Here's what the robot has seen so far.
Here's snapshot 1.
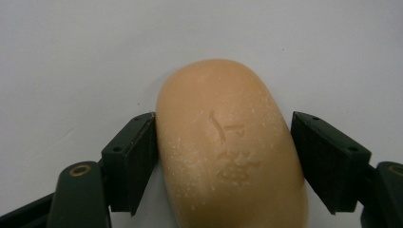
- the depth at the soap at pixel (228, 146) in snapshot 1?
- 6.8 cm.
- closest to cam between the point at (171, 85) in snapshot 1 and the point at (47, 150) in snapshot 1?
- The point at (171, 85) in snapshot 1.
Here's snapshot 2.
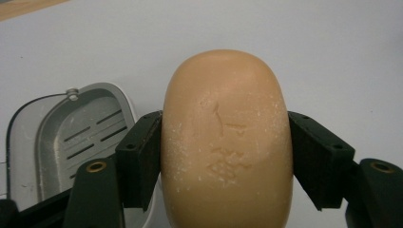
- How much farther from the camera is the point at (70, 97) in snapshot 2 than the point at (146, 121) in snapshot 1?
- 8.5 cm.
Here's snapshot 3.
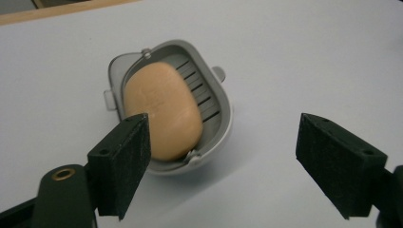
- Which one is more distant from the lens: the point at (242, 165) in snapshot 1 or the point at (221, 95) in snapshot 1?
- The point at (221, 95) in snapshot 1.
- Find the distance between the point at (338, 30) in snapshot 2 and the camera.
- 26.9 cm.
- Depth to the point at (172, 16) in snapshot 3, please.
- 33.5 cm.
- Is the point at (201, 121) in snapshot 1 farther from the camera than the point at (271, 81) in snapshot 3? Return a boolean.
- False
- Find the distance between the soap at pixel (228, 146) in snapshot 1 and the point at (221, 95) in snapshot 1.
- 2.6 cm.
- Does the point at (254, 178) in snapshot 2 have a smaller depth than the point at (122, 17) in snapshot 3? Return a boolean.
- True
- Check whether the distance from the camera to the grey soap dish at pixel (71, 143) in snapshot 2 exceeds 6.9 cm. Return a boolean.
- True
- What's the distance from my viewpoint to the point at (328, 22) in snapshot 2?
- 27.6 cm.
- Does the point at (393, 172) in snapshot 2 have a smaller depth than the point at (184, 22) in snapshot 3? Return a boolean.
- True
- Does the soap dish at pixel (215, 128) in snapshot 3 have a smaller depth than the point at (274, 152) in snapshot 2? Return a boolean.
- False
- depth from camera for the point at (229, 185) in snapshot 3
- 17.7 cm.
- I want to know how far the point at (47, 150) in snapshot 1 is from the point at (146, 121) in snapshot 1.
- 6.1 cm.
